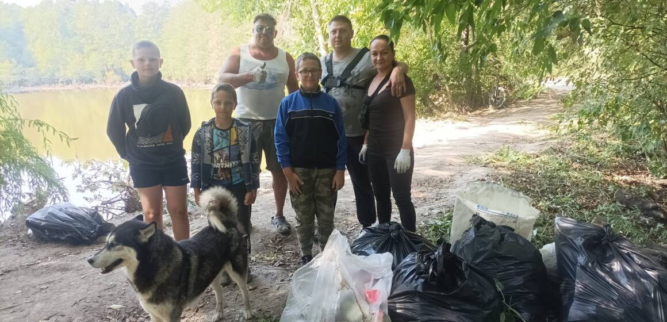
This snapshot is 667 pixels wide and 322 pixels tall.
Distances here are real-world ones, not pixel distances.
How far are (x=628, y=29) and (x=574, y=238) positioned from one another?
2.65 m

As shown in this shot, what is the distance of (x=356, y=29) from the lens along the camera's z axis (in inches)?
366

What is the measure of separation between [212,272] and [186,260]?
20 cm

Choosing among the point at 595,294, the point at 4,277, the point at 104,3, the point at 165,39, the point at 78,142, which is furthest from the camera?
the point at 165,39

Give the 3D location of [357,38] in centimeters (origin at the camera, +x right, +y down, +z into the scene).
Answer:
(60, -308, 923)

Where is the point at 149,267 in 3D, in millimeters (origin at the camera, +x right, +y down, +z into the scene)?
(-972, 560, 1942)

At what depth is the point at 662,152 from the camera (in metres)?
4.29

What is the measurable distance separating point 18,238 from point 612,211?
657 cm

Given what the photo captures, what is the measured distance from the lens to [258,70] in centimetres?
322

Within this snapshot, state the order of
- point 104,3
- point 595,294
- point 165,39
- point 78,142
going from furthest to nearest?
point 165,39
point 104,3
point 78,142
point 595,294

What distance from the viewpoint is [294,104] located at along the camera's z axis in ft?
8.75

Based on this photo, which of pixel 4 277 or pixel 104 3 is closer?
pixel 4 277

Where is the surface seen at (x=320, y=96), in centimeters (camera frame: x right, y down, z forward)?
(-9, -47, 269)

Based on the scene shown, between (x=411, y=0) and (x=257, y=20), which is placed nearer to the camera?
(x=411, y=0)

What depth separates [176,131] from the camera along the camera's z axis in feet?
9.21

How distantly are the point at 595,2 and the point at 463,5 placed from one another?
2416 millimetres

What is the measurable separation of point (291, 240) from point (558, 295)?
7.59ft

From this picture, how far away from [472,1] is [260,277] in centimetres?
246

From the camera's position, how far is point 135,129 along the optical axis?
266 cm

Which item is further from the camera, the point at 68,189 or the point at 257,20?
the point at 68,189

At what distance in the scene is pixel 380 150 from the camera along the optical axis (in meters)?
2.78

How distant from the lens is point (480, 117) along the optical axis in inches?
480

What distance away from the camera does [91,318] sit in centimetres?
256
